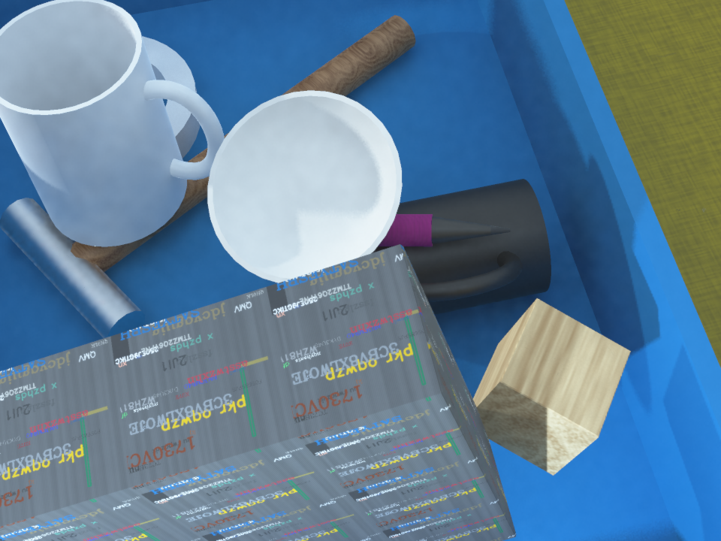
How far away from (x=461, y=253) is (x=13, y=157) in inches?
12.26

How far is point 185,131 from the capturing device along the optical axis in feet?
2.525

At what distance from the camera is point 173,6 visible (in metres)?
0.852

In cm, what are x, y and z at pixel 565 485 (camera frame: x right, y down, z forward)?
(11.0, 11.6, 65.6)

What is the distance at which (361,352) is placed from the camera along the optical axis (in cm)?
40.5

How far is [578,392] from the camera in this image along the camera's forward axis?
0.550 m

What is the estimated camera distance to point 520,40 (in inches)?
29.64

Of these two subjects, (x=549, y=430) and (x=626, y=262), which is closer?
(x=549, y=430)

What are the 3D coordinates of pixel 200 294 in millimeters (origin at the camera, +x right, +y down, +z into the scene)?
(-95, 14, 727)

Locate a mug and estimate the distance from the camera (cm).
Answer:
(106, 140), 64.3 cm

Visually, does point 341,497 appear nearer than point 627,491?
Yes

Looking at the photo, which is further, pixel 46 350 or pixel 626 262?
pixel 46 350

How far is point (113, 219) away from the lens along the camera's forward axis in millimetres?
692

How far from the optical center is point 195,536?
0.462 meters

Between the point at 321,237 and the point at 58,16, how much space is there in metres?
0.194

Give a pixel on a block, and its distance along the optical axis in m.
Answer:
(549, 387), 0.547 m

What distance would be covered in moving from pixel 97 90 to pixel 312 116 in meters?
0.152

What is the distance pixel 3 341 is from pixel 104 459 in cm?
32.9

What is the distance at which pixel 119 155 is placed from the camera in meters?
0.656
